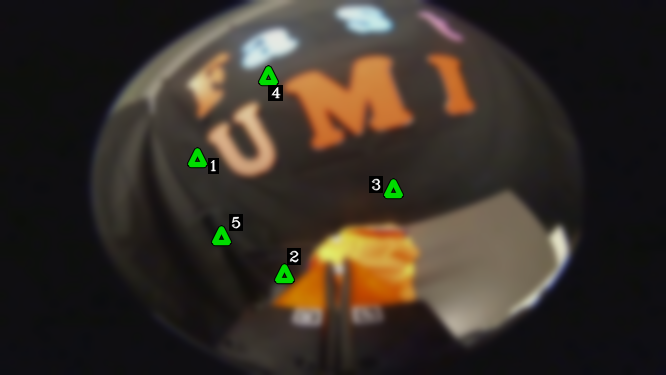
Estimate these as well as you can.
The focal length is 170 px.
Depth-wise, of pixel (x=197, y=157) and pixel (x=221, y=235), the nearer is pixel (x=197, y=157).
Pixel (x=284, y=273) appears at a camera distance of 0.529 m.
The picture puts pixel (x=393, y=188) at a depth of 0.655 m.
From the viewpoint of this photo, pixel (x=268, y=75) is 0.404 m away.
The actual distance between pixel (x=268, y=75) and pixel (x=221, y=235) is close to 0.892 m.
